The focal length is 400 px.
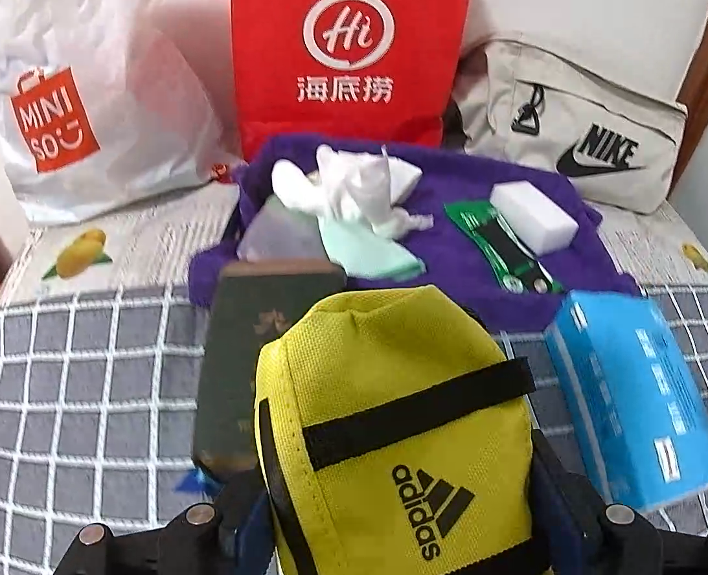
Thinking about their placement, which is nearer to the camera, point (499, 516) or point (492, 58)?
point (499, 516)

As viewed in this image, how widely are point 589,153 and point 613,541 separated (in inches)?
17.93

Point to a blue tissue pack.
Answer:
[637, 389]

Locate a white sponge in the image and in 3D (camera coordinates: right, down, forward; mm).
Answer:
(536, 211), at (170, -76, 345)

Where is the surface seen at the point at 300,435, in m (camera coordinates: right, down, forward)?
(-0.013, 0.034, 0.087)

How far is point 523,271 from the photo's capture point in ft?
1.038

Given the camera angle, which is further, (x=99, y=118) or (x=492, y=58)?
(x=492, y=58)

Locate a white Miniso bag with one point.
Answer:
[78, 78]

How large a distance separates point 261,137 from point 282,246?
0.596 ft

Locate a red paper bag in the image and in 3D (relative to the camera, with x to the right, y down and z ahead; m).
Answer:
(344,39), at (-0.018, -0.240, 0.332)

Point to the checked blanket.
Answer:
[59,402]

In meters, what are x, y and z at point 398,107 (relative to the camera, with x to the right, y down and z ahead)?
(0.041, -0.192, 0.391)

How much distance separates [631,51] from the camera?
44.1 cm

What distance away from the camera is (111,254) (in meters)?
0.327

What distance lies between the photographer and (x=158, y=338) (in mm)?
257

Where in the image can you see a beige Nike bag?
(578, 143)

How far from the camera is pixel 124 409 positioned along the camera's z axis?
0.226 m

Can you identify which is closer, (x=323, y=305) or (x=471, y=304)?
(x=323, y=305)

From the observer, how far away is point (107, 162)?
0.304 meters

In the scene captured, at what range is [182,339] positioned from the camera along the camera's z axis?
25.9cm

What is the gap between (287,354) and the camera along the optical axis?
94 mm

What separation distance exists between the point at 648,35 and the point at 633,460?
65.2 cm

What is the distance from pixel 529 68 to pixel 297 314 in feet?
1.254
